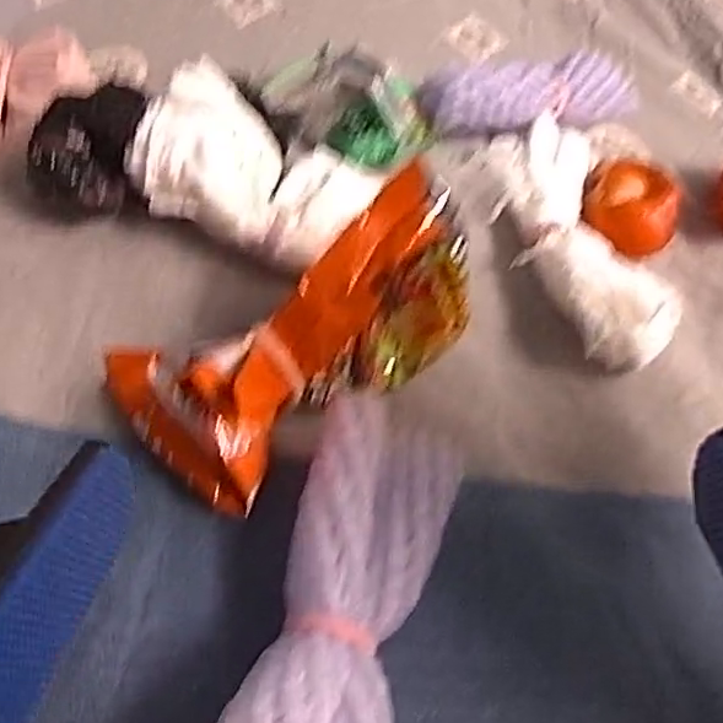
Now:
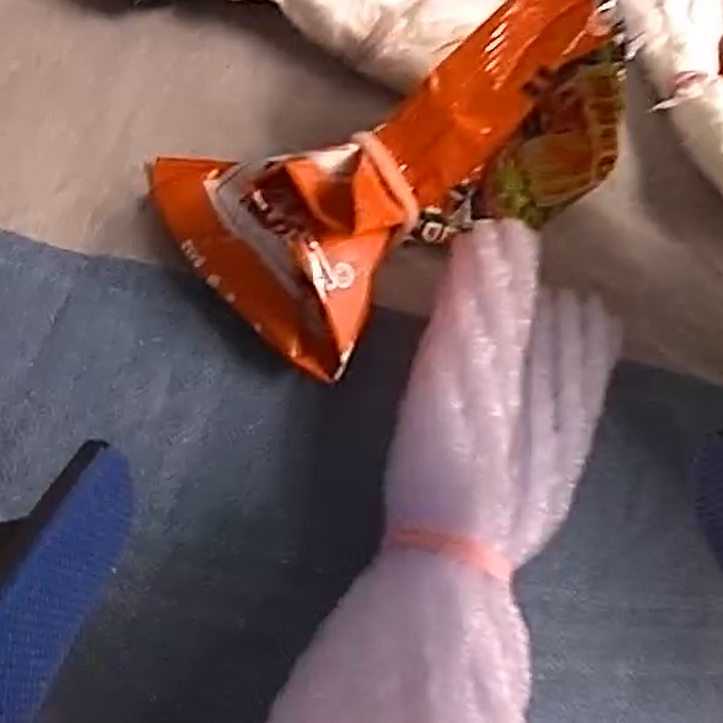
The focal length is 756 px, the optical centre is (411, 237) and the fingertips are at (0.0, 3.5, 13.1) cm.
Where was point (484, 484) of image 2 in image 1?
[348, 582]
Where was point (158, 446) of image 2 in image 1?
[127, 567]
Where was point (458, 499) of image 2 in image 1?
[332, 593]
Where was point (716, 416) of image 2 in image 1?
[569, 514]
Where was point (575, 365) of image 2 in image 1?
[425, 489]
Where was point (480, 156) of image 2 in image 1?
[348, 335]
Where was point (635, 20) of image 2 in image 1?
[497, 183]
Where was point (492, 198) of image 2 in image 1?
[367, 362]
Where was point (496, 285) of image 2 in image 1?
[352, 440]
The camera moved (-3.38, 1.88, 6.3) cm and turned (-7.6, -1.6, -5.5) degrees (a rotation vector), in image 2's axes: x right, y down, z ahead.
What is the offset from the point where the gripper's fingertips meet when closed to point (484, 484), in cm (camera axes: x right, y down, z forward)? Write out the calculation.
In image 1: (348, 582)
Lens distortion: too large to triangulate
Depth ≈ 14.1 cm
Right of the camera ≈ 1.4 cm
Down from the camera ≈ 4.8 cm
From the fingertips = (right, down, depth) − fingertips = (1.4, 4.8, 14.1) − (0.0, 3.5, 13.1) = (1.4, 1.3, 1.0) cm
Between the fingers? maybe
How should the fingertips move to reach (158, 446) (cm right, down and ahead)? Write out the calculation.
In image 1: (127, 567)
Lens distortion: too large to triangulate
Depth ≈ 16.2 cm
Right of the camera ≈ -5.8 cm
Down from the camera ≈ 4.8 cm
From the fingertips = (right, down, depth) − fingertips = (-5.8, 4.8, 16.2) − (0.0, 3.5, 13.1) = (-5.8, 1.3, 3.1) cm
Between the fingers? no
